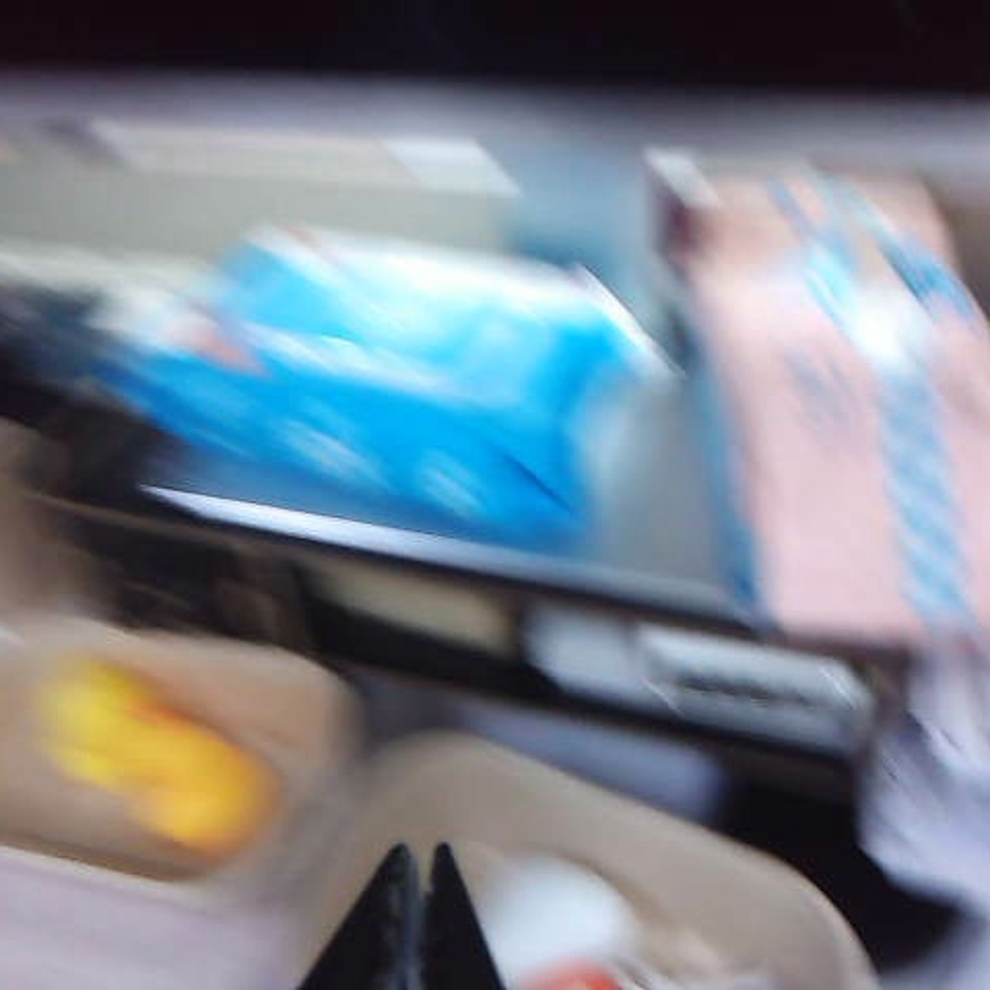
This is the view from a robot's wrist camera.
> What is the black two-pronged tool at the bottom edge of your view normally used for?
Gripping and picking things up
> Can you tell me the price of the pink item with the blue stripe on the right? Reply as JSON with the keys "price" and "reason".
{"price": null, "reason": "The photo doesn't show what it cost, so I can't tell."}
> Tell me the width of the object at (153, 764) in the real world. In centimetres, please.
about 4.9 centimeters
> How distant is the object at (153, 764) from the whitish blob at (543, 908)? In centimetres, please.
about 16.9 centimeters
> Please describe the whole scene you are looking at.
The view is badly blurred by motion. A bright blue and white item and a pink one with a blue stripe sit on what looks like a shelf, and below are beige containers, one with something yellow and orange in it and another with something white and something reddish. Two black pointed gripper tips show at the bottom.
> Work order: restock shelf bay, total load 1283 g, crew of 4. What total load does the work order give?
The work order gives a total load of 1283 g.
